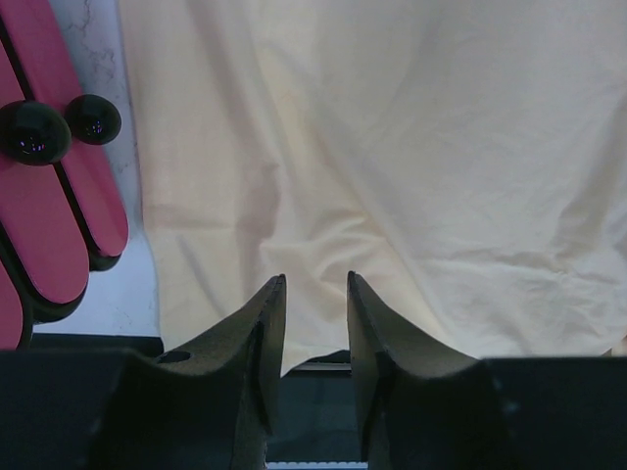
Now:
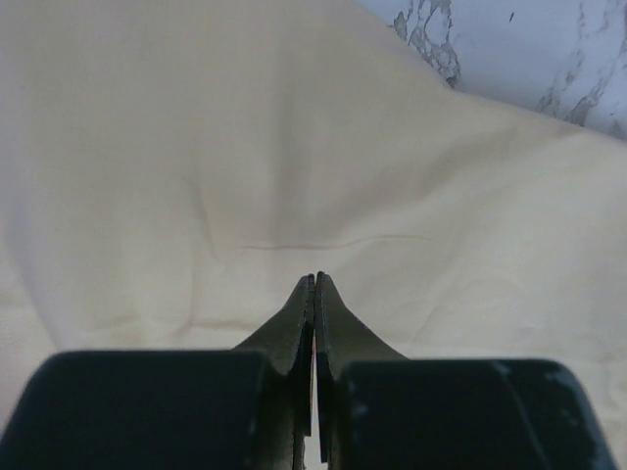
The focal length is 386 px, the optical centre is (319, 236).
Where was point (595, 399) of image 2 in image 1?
[621, 53]
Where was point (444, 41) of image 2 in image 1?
out of view
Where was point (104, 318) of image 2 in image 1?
out of view
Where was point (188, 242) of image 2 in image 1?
out of view
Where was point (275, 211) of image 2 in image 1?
out of view
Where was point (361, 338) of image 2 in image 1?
on the gripper
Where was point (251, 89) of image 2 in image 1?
out of view
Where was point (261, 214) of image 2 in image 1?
out of view
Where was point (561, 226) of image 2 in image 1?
out of view
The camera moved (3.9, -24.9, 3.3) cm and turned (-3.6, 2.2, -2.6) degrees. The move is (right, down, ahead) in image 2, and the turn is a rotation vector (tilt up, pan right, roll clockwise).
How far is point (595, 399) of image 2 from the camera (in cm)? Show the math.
Match in image 1: (621, 53)
Lens distortion: small
With the camera's turn undone = (621, 53) rotated by (3.6, -2.2, 2.6) degrees = (615, 42)
Disparity in y = 42 - 399 = -357 px
Pixels from centre = 42 - 236 = -194 px
Depth = (focal length * move down - pixels from centre * move ahead) / disparity = (386 * (-24.9) - (-194) * 3.3) / (-357) = (-9611.4 - (-640.2)) / (-357) = -8971.2 / (-357) = 25.1 cm
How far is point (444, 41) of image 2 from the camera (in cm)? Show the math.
Match in image 1: out of view, so can't triangulate
Estimated depth: about 14.7 cm
